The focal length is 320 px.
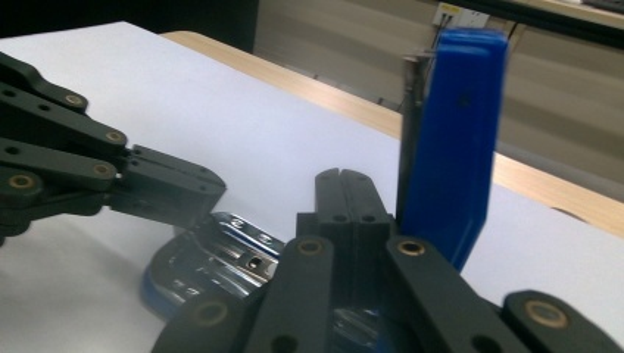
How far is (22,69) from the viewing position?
0.399 ft

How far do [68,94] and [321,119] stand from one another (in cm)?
20.1

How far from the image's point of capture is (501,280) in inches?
7.27

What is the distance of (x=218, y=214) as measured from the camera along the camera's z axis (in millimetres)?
166

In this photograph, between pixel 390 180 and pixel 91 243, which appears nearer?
pixel 91 243

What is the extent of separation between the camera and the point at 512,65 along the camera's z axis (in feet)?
3.69

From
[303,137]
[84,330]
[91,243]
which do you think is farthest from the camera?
[303,137]

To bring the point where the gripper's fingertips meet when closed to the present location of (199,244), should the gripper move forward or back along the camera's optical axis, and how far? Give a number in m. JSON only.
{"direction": "forward", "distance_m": 0.035}

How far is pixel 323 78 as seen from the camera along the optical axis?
144.7cm

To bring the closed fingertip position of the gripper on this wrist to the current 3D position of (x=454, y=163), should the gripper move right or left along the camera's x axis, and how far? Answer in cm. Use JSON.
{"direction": "right", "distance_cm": 2.2}

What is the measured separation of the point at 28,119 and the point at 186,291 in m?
0.09

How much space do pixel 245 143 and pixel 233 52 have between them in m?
0.26

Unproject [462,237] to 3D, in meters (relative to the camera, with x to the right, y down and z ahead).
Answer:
(0.034, 0.014, 0.073)

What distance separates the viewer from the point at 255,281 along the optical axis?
13.5 centimetres

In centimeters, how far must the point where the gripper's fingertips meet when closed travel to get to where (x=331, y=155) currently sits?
14.6

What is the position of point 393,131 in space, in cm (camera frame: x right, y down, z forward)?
(9.0, -4.8, 34.9)

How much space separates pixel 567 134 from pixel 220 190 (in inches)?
55.05

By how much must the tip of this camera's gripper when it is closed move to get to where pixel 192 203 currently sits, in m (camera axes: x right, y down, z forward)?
(-0.058, 0.005, 0.019)

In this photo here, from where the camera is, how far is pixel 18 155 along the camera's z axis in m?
0.09

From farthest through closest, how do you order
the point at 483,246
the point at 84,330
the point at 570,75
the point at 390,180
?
the point at 570,75 → the point at 390,180 → the point at 483,246 → the point at 84,330

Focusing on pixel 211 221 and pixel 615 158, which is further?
pixel 615 158

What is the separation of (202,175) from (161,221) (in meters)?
0.03

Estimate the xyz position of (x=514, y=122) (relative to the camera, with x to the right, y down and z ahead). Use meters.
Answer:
(0.771, -0.202, 1.208)

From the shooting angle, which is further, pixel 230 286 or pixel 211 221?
pixel 211 221

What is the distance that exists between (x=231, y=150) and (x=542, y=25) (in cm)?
119.8

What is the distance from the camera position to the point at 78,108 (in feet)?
0.42

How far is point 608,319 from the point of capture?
0.17 m
